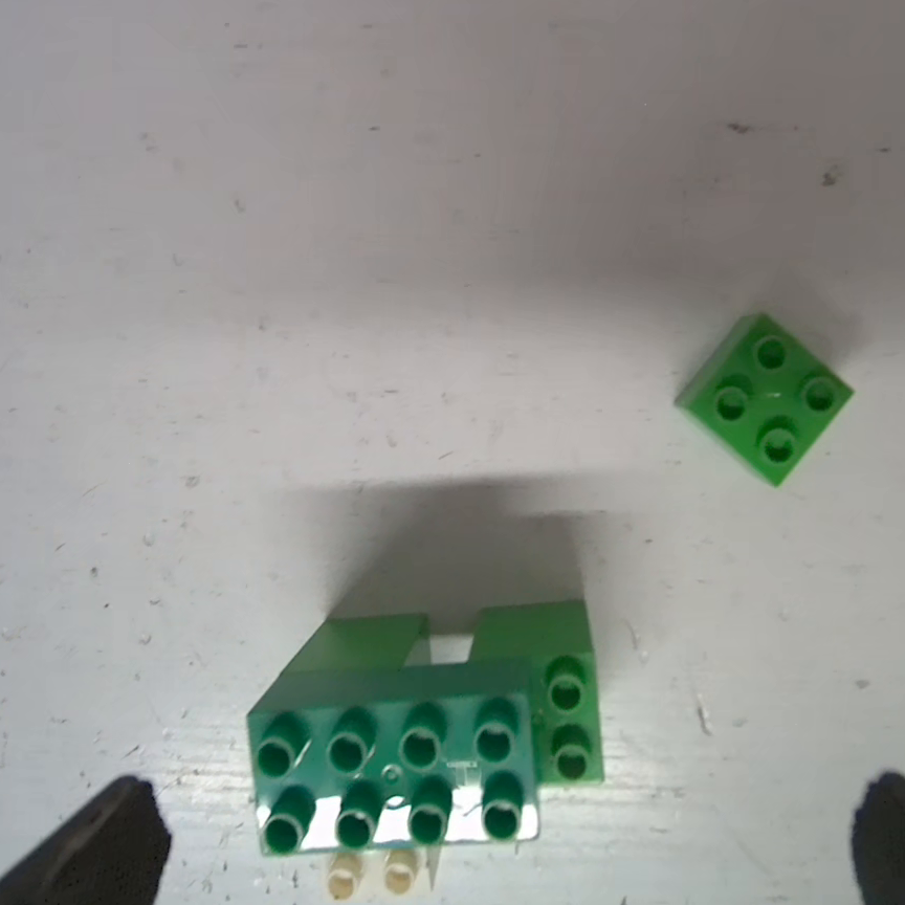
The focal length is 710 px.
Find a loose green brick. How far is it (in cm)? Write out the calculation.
Pixel: (765, 397)
Opposite edges: (713, 352), (816, 440)
Size in pixels = √((816 - 713)² + (440 - 352)²) = 135 px
Real size ≈ 3.5 cm
Depth = focal length · real size / size in pixels = 710 · 3.5 / 135 = 18.4 cm
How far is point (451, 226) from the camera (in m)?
0.208
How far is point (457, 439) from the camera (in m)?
0.211
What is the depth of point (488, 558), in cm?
21.2
